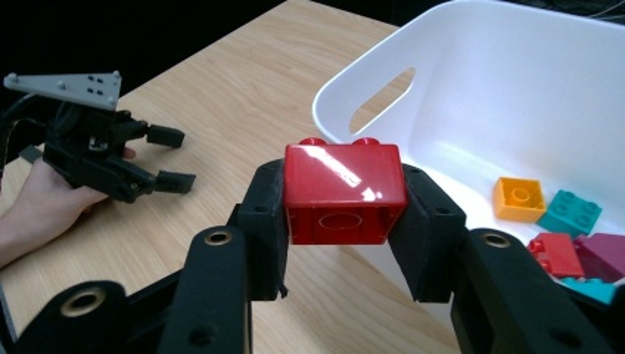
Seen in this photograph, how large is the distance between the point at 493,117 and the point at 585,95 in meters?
0.069

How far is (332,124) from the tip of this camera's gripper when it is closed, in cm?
11.3

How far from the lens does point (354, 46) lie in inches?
19.39

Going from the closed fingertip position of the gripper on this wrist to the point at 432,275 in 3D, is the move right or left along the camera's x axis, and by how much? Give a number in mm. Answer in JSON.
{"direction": "right", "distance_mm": 21}

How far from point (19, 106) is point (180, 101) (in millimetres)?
204

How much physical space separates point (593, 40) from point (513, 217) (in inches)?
5.53

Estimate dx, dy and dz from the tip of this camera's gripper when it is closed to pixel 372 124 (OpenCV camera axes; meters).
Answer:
(0.040, -0.049, 0.148)

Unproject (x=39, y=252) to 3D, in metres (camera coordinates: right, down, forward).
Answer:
(-0.289, 0.081, 0.337)

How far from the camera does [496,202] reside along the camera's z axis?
282mm

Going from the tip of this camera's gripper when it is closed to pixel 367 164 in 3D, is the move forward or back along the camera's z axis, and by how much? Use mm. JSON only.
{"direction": "back", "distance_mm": 18}

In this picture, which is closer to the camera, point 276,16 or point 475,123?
point 475,123

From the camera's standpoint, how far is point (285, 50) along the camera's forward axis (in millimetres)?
513

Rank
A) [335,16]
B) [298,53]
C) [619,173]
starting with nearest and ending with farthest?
[619,173]
[298,53]
[335,16]

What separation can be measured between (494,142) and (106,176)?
1.190 ft

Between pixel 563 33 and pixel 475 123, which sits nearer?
pixel 563 33

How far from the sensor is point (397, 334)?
0.790 ft

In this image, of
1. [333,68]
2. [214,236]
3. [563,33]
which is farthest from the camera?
[333,68]

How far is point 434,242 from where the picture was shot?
0.075 metres

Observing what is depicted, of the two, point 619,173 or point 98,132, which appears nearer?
point 619,173

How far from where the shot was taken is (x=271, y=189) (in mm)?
85

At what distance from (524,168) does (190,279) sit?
326 millimetres

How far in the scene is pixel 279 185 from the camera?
8.9 centimetres

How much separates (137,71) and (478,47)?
0.771m

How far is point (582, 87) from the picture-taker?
0.742 feet

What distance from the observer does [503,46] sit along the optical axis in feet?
0.807

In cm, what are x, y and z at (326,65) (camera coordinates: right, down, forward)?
(2.2, -16.3, 47.2)

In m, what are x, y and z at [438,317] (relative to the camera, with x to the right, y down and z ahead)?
(0.090, 0.100, 0.226)
